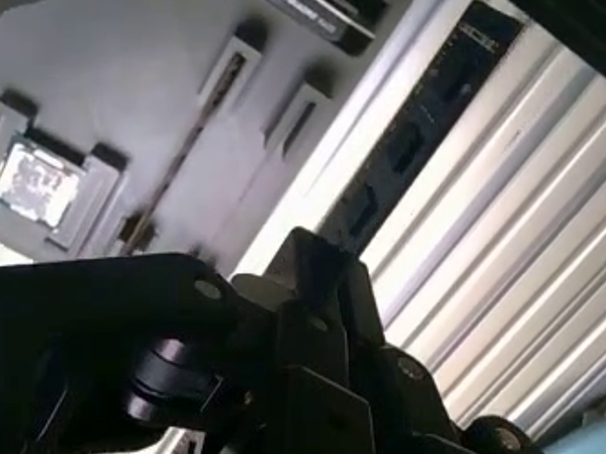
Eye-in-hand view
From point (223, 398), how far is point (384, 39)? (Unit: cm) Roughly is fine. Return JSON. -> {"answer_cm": 26}
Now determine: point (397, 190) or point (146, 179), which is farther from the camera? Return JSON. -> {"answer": "point (146, 179)"}
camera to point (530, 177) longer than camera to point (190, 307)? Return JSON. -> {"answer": true}
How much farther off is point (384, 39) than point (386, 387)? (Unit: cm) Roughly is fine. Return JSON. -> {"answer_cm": 22}
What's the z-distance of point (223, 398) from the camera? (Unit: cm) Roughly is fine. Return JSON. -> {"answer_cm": 11}
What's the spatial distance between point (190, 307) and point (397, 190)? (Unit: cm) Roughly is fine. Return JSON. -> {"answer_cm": 6}
